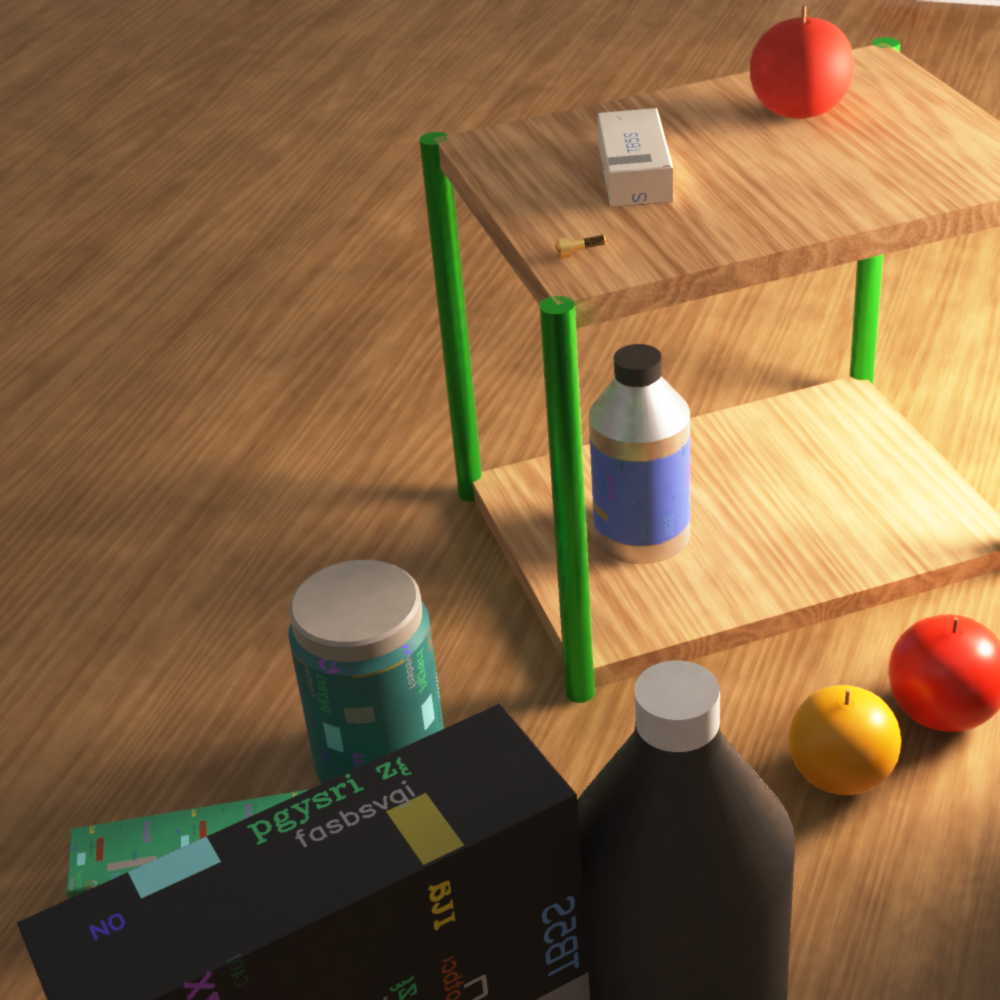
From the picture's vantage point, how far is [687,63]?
5.853ft

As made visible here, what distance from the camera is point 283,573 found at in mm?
1141

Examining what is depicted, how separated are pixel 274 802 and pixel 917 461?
1.716 ft

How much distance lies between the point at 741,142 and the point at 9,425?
2.116 feet

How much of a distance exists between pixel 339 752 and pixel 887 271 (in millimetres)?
716

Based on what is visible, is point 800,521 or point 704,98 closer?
point 704,98

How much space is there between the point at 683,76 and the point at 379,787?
131.7 cm

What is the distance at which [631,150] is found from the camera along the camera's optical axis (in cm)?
94.4

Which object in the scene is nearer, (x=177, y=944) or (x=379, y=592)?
(x=177, y=944)

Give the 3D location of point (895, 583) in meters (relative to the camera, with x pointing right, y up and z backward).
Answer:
(0.255, -0.054, -1.064)

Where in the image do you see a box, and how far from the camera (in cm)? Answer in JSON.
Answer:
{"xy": [635, 158], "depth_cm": 93.6}

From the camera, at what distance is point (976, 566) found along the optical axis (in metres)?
1.08

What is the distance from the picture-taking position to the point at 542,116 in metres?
1.04

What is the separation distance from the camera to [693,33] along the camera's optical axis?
1.85 meters

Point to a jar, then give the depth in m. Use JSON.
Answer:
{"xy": [362, 664], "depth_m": 0.896}

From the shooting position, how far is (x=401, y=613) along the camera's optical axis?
90.2 centimetres

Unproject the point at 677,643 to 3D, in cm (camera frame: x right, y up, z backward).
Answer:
(11.1, -9.0, -103.1)

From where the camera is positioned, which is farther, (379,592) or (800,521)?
(800,521)

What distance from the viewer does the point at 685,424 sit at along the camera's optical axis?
1.05 metres
